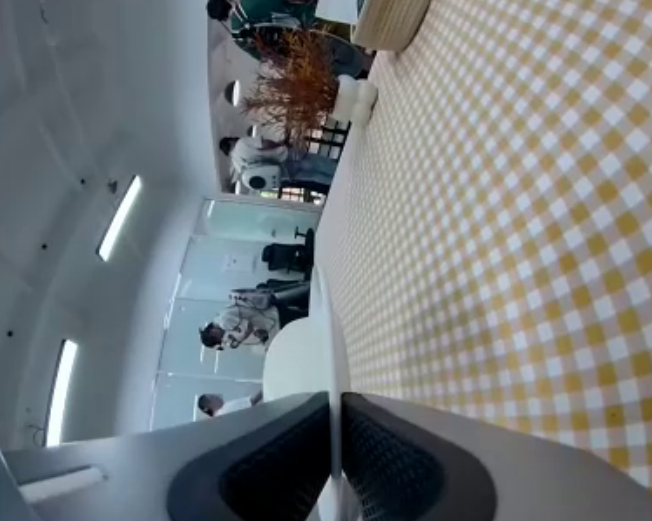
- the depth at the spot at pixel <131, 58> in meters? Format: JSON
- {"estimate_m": 2.43}
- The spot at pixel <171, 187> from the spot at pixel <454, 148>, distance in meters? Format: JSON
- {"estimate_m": 5.17}
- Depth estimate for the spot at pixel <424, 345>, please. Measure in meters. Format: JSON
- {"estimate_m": 0.25}
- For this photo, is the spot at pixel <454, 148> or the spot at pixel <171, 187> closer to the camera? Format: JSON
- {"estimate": "spot at pixel <454, 148>"}
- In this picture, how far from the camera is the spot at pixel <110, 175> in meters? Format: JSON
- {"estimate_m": 3.17}
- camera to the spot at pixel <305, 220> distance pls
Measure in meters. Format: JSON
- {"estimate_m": 4.68}
